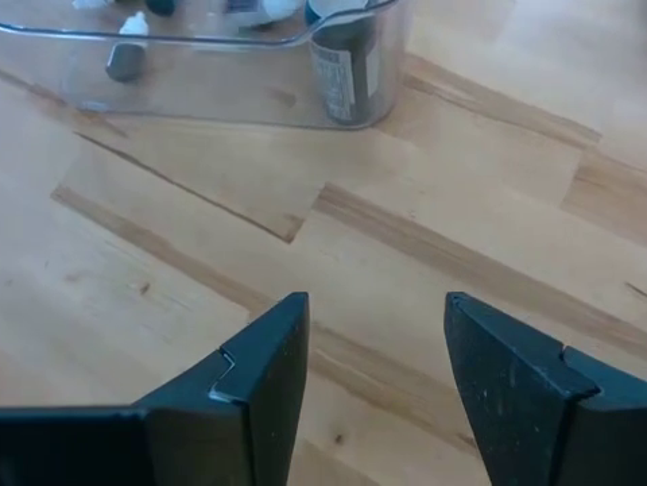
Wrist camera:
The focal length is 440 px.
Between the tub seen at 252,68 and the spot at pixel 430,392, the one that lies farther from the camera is the tub seen at 252,68.
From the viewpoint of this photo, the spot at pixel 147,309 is 10.1 inches away.
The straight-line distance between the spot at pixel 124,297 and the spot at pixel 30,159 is 4.7 inches.
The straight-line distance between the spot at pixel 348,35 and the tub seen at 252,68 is 4.5 inches.
